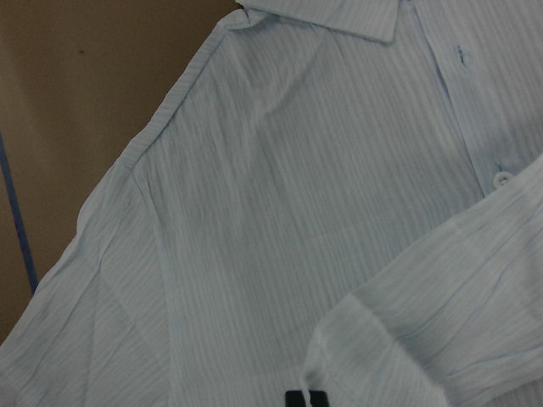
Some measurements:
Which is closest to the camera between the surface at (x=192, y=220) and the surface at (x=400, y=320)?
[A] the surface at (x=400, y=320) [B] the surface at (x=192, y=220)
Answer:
A
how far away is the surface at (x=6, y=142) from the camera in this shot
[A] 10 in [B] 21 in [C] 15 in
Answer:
C
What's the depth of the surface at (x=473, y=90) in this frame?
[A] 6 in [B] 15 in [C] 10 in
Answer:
C
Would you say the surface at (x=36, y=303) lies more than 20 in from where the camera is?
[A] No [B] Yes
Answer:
A
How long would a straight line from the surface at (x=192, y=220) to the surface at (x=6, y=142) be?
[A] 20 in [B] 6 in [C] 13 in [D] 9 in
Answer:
D
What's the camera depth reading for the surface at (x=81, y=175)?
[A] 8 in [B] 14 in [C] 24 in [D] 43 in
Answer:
B
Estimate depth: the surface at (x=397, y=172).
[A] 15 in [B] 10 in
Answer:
B
